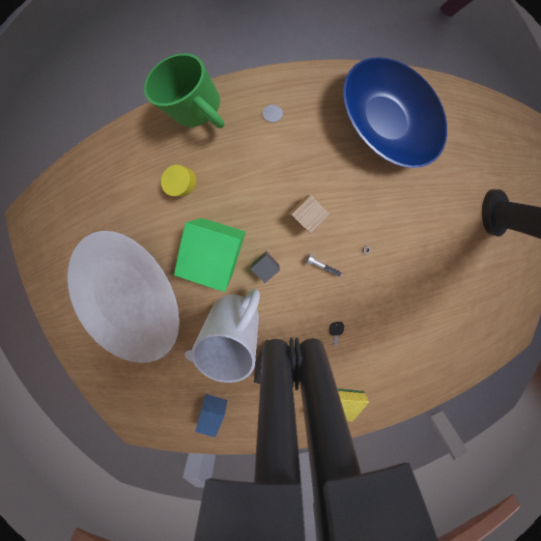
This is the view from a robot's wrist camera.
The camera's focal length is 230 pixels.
**Estimate how far from the lens the point at (188, 337) is. Give it in mm. A rough figure will do. Say it as you would aloud.**
three hundred forty millimetres

**Which one is closer to the lens, the key at pixel (336, 330) or the cube at pixel (309, 213), in this image?**
the cube

**What's the z-distance of the block at pixel (265, 267) from the camera? Give it in mm. A rough figure will do. Say it as you would aloud.**
two hundred seventy-seven millimetres

**How far back from the lens is the bolt at pixel (321, 265)? Give it in mm. A rough figure will do. Say it as you would aloud.**
two hundred ninety-two millimetres

**Figure out the depth difference between the mug at pixel (225, 351) and the closer cylinder at pixel (178, 181)
Give it in mm. A rough figure will do. Say it as you would aloud.**
fifty-three millimetres

**Which has the larger depth value, the point at (124, 190) or the point at (164, 54)?**
the point at (164, 54)

**Answer this for the image: the point at (235, 19) closer to the camera than the point at (333, 264)? Return a boolean.**
false

